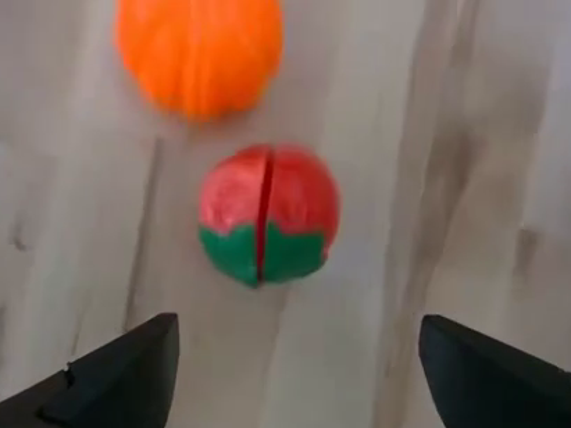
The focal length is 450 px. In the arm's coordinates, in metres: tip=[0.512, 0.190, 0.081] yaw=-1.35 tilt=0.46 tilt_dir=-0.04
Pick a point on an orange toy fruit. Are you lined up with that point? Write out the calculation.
Orange toy fruit: pixel (199, 52)
Where the gripper would land: (270, 320)
Offset right in the image: about -0.027 m
Offset up in the image: about 0.078 m
Image right, in the arm's axes = (cos(yaw), sin(yaw)) = (cos(-1.35), sin(-1.35)) = (0.219, -0.976)
Image up, in the arm's axes = (-sin(yaw), cos(yaw)) = (0.976, 0.219)
Move = offset right * image right + offset up * image up = -0.027 * (0.219, -0.976) + 0.078 * (0.976, 0.219) = (0.070, 0.043) m
Target = tip + move = (0.512, 0.190) + (0.070, 0.043) = (0.582, 0.233) m
Length of the move = sqrt(0.070^2 + 0.043^2) = 0.082 m
Lined up (within 0.02 m)? 0.082 >= 0.02, so no
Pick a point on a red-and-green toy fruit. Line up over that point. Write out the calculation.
Red-and-green toy fruit: pixel (268, 216)
Where the gripper would land: (270, 320)
Offset right in the image: about -0.006 m
Offset up in the image: about 0.031 m
Image right, in the arm's axes = (cos(yaw), sin(yaw)) = (cos(-1.35), sin(-1.35)) = (0.219, -0.976)
Image up, in the arm's axes = (-sin(yaw), cos(yaw)) = (0.976, 0.219)
Move = offset right * image right + offset up * image up = -0.006 * (0.219, -0.976) + 0.031 * (0.976, 0.219) = (0.029, 0.013) m
Target = tip + move = (0.512, 0.190) + (0.029, 0.013) = (0.541, 0.203) m
Length of the move = sqrt(0.029^2 + 0.013^2) = 0.032 m
Lined up to begin with (within 0.02 m)? 0.032 >= 0.02, so no
